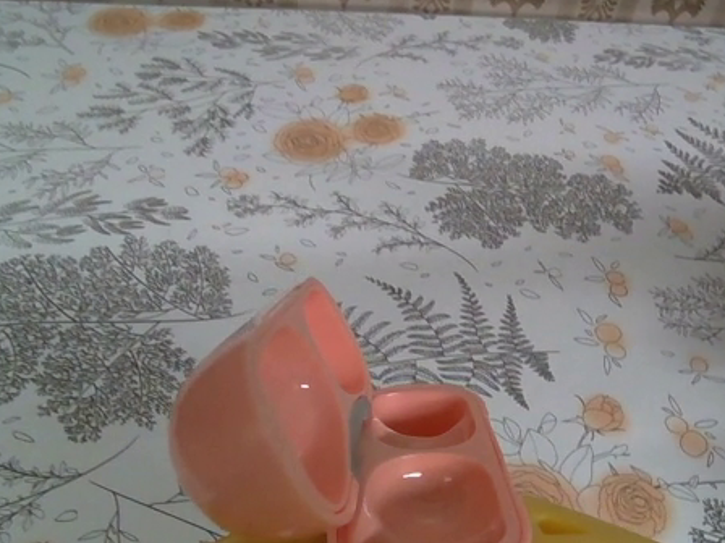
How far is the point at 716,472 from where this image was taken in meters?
0.241

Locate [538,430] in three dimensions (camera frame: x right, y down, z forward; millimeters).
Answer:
(73, 66, 252)

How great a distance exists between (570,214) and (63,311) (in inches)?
10.07

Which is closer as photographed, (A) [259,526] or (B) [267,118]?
(A) [259,526]

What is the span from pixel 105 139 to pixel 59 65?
8.6 centimetres

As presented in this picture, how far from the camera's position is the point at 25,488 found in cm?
23.3

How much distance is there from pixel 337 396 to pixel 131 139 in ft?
1.067

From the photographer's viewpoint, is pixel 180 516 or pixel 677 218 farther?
pixel 677 218

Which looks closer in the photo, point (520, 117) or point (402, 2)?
point (520, 117)

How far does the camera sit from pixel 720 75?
449 millimetres

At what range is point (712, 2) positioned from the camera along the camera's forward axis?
0.524m

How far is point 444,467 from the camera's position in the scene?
72 millimetres

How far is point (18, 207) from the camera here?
0.329 metres

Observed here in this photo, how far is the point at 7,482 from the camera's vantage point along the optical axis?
235mm

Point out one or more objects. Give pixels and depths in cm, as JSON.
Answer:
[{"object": "salmon-pink charging case", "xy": [421, 542], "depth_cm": 6.3}, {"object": "hinged lid", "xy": [259, 412], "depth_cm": 5.7}]

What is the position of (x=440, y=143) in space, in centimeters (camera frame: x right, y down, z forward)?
(4.8, -7.7, 37.8)

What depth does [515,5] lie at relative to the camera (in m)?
0.522

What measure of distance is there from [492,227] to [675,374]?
4.61 inches
